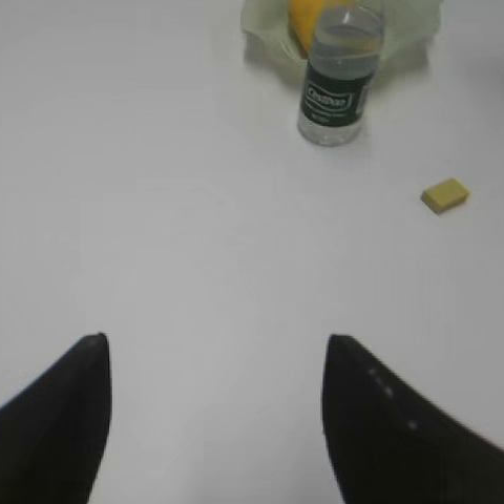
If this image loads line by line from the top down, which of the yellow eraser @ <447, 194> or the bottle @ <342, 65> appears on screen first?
The bottle.

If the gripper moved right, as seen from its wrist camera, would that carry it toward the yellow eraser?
Yes.

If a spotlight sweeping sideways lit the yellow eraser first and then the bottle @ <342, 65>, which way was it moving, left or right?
Left.

